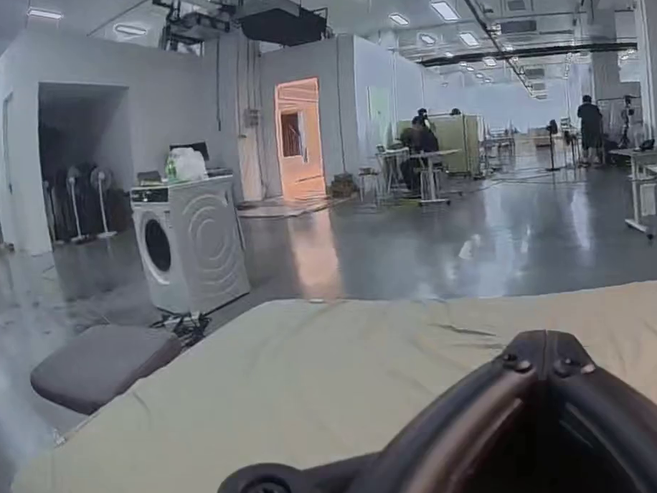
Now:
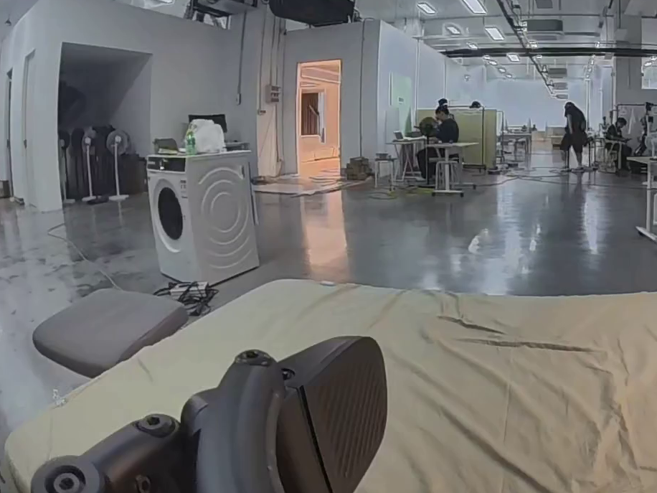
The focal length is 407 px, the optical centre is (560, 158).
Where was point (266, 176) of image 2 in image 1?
[252, 201]
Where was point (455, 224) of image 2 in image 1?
[444, 233]
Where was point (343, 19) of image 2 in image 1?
[316, 37]
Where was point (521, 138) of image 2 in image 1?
[504, 141]
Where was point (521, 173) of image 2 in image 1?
[506, 176]
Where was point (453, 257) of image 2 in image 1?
[446, 266]
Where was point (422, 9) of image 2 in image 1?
[394, 20]
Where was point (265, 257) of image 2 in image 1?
[257, 282]
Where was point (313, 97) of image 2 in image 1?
[292, 117]
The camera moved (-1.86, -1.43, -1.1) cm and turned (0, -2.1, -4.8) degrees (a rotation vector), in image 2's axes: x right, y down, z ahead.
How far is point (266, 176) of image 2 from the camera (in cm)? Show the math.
Same point in image 1: (252, 201)
Lens distortion: too large to triangulate
Depth by eye ≈ 621.1 cm
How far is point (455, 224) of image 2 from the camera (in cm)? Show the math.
Same point in image 1: (444, 233)
Lens distortion: small
Without the rotation = (444, 233) rotated by (0, 2.1, 4.8) degrees = (454, 223)
Parallax in x = 454 - 455 = -1 px, too small to triangulate
Depth by eye ≈ 416.0 cm
